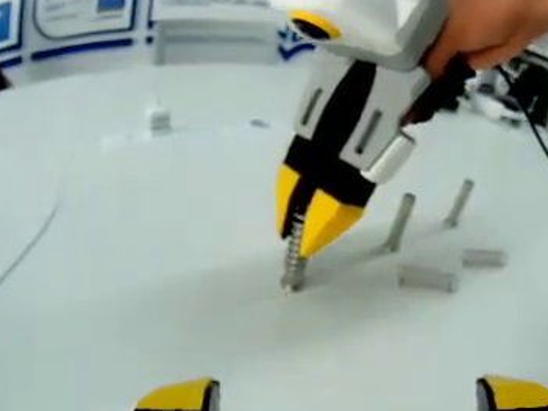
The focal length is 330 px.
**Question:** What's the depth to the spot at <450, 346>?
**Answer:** 20.0 centimetres

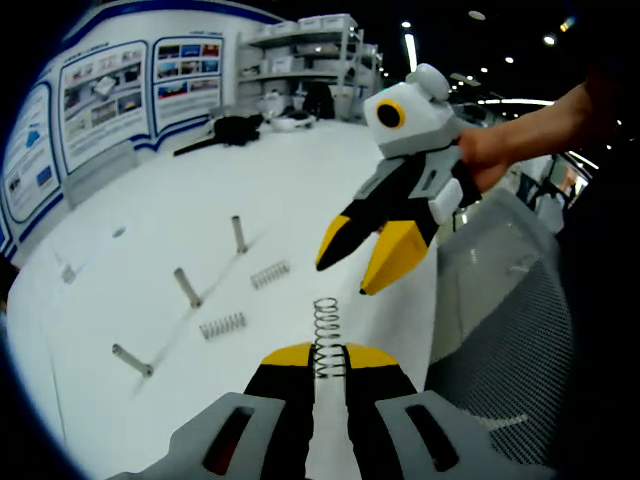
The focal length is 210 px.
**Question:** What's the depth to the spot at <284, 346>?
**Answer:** 19.5 centimetres

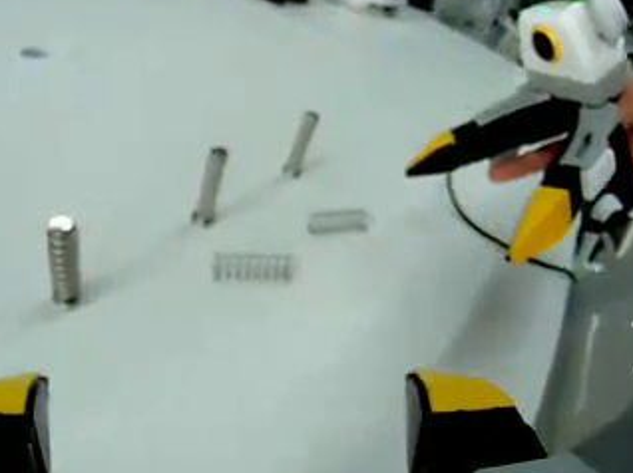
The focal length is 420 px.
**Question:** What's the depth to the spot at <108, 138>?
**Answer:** 31.0 centimetres

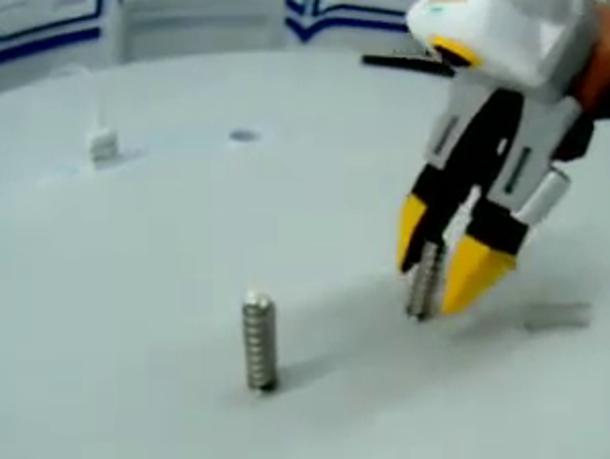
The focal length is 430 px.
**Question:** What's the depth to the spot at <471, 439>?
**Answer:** 18.6 centimetres

